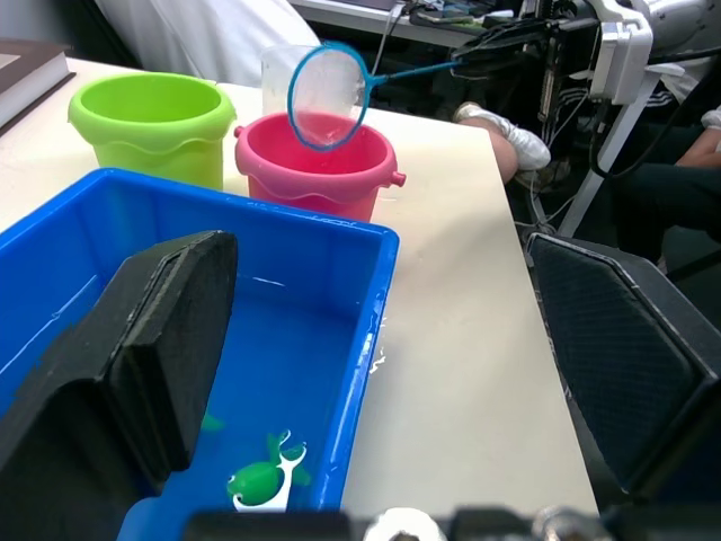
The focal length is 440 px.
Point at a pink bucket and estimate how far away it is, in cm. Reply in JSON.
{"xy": [339, 180], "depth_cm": 27.4}
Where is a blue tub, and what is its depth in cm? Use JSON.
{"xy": [313, 273], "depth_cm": 27.5}
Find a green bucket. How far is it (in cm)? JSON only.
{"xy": [149, 132], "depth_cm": 29.6}
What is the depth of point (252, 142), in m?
0.307
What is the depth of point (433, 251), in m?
0.380
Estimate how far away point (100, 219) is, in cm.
26.8
